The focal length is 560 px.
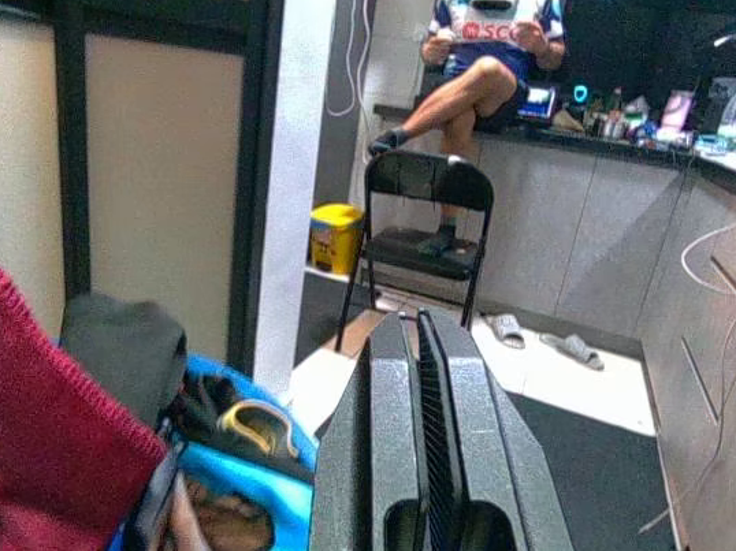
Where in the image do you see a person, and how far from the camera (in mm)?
(490, 29), 1736 mm

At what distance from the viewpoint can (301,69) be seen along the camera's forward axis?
1.057 m

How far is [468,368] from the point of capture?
0.087 m

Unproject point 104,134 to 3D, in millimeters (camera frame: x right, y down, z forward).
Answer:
(-412, -221, 848)

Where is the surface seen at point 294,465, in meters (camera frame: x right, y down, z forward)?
(-0.035, 0.090, 0.265)

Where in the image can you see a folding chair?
[413,227]

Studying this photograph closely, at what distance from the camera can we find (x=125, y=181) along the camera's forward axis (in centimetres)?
88.5

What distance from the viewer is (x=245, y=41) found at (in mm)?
941

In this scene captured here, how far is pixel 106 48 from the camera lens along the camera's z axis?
0.814 metres

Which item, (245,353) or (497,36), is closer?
(245,353)

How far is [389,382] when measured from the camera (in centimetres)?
8.2

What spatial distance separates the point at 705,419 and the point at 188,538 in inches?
50.36

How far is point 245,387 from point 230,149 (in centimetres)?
75.2

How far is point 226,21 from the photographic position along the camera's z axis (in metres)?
0.905

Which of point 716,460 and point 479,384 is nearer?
point 479,384

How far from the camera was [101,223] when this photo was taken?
886 millimetres

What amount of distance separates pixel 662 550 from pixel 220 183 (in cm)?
116.0

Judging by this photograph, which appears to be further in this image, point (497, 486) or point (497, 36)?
point (497, 36)

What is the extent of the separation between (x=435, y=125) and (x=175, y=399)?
1473mm
